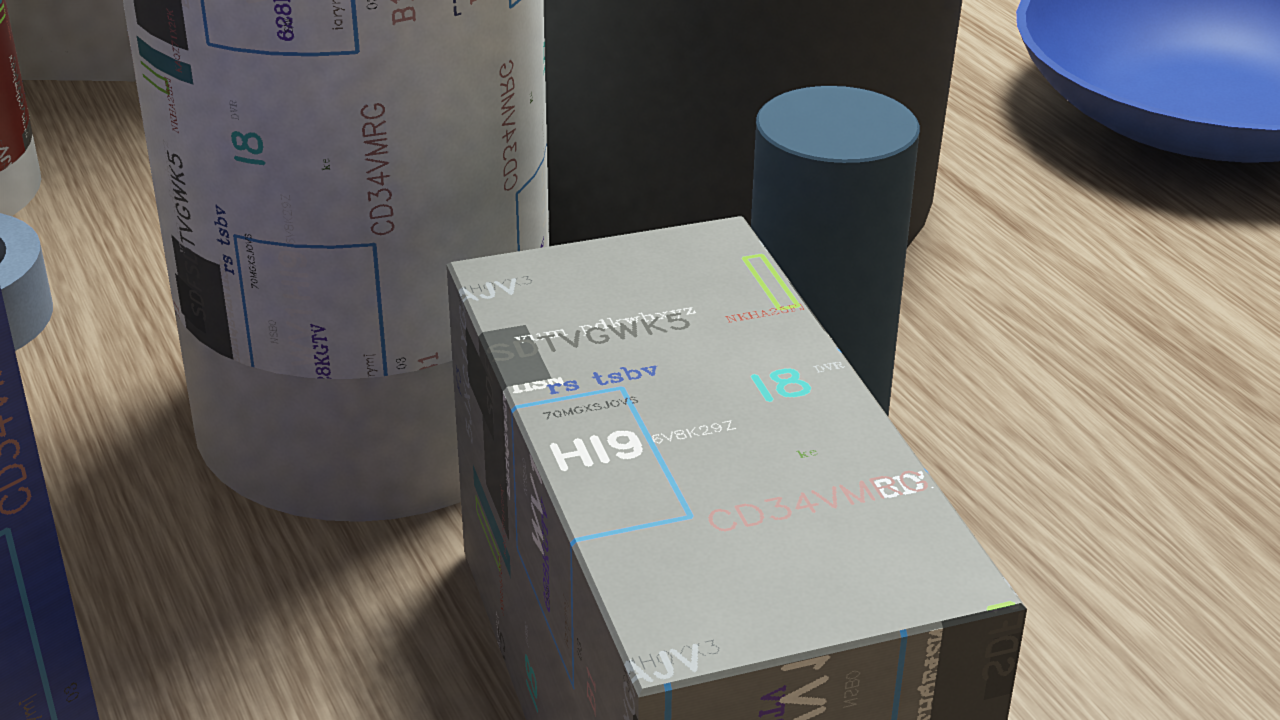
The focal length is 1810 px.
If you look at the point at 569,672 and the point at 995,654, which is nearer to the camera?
the point at 995,654

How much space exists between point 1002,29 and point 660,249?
12.30 inches

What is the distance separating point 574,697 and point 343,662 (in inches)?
3.28

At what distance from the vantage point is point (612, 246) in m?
0.366

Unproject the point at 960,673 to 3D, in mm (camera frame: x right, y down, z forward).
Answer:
(50, 49, 284)

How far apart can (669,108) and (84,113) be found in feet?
0.749

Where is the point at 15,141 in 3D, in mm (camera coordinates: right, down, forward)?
(-179, -63, 520)

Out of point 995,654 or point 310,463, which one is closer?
point 995,654

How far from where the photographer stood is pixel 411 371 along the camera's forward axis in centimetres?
39.4

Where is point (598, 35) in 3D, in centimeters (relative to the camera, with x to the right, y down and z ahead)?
(-1.0, -7.8, 43.5)

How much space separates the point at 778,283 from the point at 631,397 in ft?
0.157

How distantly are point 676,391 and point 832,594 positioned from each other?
0.192 feet

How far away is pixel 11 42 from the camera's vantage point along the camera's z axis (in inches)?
20.25

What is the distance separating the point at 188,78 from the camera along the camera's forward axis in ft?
1.176

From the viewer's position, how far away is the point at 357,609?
1.280 feet

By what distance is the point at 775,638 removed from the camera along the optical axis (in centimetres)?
27.3

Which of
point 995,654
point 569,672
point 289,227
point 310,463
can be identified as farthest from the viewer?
point 310,463

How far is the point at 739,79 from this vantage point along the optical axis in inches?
17.42

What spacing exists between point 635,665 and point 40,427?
0.229 meters

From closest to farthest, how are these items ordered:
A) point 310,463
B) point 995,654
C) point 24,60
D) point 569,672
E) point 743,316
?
1. point 995,654
2. point 569,672
3. point 743,316
4. point 310,463
5. point 24,60

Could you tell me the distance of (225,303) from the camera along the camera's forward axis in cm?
38.8

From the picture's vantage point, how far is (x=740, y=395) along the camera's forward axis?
1.064 ft

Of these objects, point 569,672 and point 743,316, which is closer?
point 569,672
